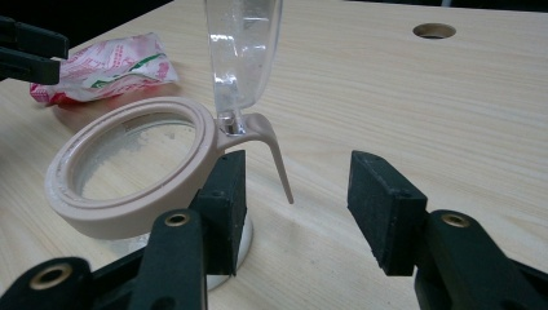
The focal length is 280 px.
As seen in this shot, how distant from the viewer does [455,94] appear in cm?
26.7

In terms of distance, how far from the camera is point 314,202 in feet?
0.672

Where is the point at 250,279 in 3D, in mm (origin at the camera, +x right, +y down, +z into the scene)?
(-14, 77, 172)

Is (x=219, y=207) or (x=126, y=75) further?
(x=126, y=75)

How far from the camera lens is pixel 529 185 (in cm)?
19.0

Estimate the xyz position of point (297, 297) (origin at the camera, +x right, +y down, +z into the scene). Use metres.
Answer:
(0.014, 0.082, 0.161)

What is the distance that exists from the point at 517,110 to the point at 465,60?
0.092m

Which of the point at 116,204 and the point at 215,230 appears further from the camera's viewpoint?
the point at 116,204

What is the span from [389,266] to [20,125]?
17.19 inches

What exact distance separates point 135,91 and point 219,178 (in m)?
0.336

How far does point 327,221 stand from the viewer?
0.192 metres

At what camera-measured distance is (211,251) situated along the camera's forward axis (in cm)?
7.4

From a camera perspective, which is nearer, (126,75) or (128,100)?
(126,75)

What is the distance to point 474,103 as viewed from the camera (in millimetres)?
255

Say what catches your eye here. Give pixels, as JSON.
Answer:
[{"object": "bag", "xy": [110, 69]}]

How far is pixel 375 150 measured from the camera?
232 mm

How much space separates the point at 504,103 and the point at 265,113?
0.717 feet

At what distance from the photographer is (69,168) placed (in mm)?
130
